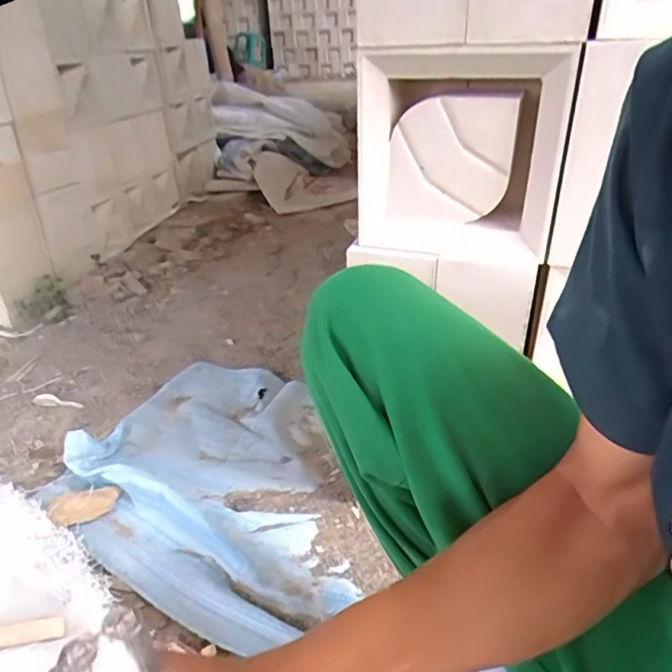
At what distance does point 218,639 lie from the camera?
0.65m

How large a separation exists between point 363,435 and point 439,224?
0.28 m

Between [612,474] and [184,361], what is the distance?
100.6cm

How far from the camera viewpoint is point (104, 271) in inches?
60.68

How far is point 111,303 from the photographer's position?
56.16 inches

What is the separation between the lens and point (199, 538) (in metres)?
0.76

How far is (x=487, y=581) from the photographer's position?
1.044 feet

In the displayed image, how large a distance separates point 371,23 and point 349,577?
640 mm

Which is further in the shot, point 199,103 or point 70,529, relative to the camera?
point 199,103

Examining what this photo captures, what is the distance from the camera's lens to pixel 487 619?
1.017 ft

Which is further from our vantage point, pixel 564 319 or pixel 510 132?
pixel 510 132

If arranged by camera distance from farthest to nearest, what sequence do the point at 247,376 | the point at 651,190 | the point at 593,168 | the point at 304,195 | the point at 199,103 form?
the point at 199,103
the point at 304,195
the point at 247,376
the point at 593,168
the point at 651,190

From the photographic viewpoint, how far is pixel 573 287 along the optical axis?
1.161 feet

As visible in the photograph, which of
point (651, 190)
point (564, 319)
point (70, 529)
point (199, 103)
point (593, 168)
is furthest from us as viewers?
point (199, 103)

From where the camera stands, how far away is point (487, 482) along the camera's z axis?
41.6 centimetres

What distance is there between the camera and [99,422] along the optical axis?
996mm

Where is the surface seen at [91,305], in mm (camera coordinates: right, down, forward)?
(-622, -78, 1389)

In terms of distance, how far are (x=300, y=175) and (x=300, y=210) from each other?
0.951 ft

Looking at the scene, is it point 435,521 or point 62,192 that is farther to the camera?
point 62,192

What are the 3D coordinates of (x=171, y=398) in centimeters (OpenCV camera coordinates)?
(-32.0, 12.1, 105.8)

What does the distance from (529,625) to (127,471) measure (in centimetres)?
67.2

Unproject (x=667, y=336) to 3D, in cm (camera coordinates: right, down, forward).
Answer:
(15.4, 0.0, 25.4)
